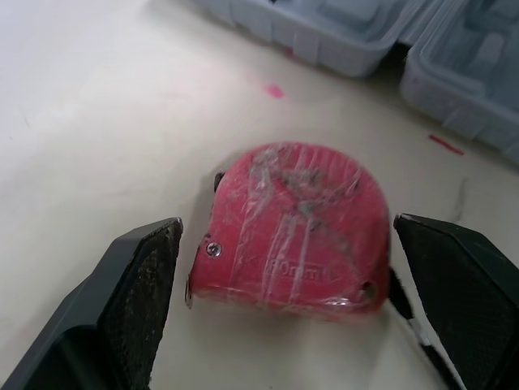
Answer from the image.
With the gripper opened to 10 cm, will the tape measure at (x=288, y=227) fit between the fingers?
yes
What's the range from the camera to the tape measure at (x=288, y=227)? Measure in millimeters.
92 mm
